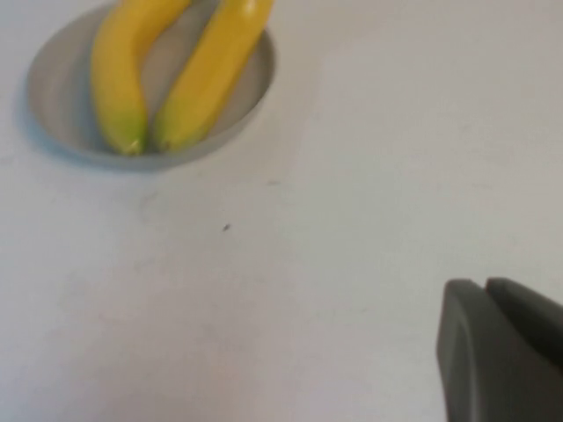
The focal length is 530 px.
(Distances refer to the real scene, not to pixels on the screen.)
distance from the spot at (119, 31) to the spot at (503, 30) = 313 mm.
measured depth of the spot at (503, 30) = 453 mm.
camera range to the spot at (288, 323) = 298 mm.
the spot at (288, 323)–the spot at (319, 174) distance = 113 mm.
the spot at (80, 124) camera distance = 386 mm.
